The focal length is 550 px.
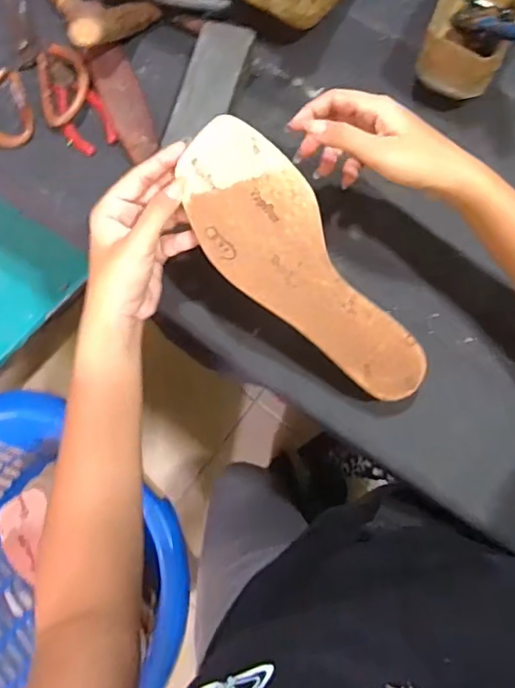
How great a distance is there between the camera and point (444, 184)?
1.136 feet

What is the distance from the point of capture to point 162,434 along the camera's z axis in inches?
50.25

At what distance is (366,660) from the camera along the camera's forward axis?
27.3 centimetres

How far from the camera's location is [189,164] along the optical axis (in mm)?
376

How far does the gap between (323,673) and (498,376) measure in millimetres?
275

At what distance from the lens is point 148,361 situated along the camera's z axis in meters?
1.253

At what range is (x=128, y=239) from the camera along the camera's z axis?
377 millimetres

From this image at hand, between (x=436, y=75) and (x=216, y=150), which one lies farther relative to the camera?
(x=436, y=75)

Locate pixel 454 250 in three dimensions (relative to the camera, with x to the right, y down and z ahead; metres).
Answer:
(0.173, -0.084, 0.469)

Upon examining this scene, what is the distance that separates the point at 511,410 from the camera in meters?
0.446

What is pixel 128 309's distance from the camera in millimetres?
388

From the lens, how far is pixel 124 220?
0.379 m

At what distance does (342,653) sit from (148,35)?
56.4cm

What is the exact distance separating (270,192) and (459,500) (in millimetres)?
270

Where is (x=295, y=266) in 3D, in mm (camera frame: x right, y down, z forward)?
(27, -57, 383)

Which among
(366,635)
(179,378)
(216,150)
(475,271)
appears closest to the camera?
(366,635)

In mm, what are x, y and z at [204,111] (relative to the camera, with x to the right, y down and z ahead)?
(-49, -217, 484)

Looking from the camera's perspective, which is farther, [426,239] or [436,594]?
[426,239]

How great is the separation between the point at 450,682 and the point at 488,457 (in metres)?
0.218

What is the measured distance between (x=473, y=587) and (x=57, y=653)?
234mm

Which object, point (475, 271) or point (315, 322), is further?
point (475, 271)

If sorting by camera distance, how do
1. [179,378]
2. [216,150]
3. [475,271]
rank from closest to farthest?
[216,150], [475,271], [179,378]

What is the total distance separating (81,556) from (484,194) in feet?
1.122
